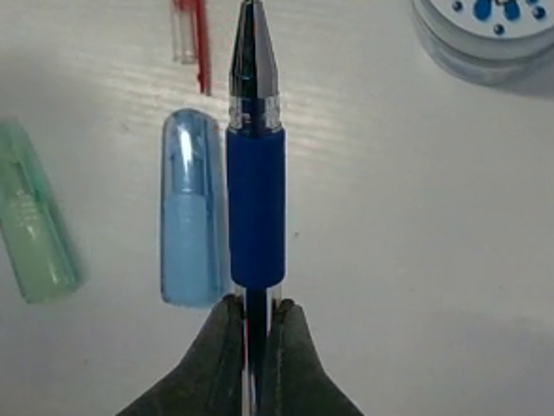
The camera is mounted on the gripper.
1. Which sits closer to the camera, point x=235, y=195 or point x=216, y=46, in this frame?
Point x=235, y=195.
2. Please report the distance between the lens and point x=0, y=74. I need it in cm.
About 34.9 centimetres.
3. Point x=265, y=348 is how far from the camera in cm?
About 11.6 centimetres.
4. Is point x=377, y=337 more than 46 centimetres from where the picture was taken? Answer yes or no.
No.
